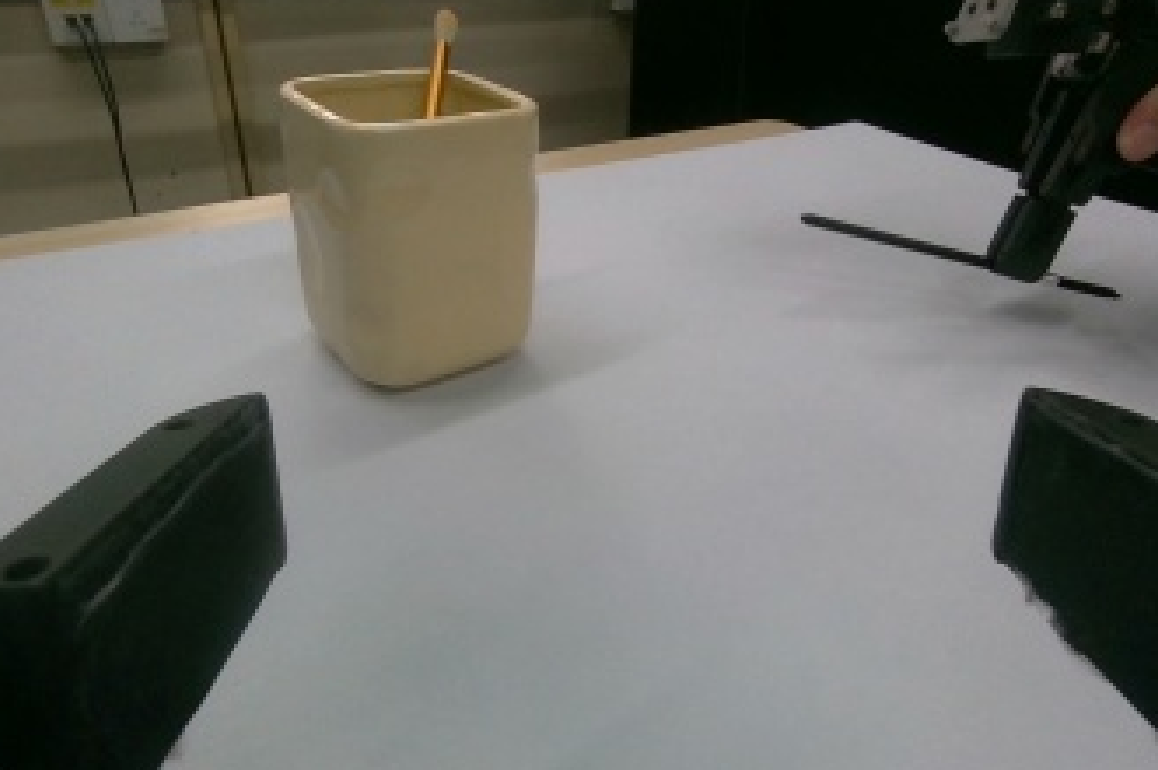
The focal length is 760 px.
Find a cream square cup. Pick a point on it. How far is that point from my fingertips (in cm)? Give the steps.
Where the fingertips would meet: at (634, 414), depth ≈ 11.2 cm
Cream square cup: at (411, 187), depth ≈ 26.3 cm
Ahead = object depth - fingertip depth = 26.3 - 11.2 = 15.1 cm
Right of the fingertips ≈ -6.3 cm
Down from the fingertips ≈ -7.0 cm
Straight-line distance = sqrt(ahead^2 + right^2 + down^2) = sqrt(15.1^2 + (-6.3)^2 + (-7.0)^2) = 17.8 cm
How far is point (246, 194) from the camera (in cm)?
149.1
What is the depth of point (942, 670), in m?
0.212
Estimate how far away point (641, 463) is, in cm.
28.2
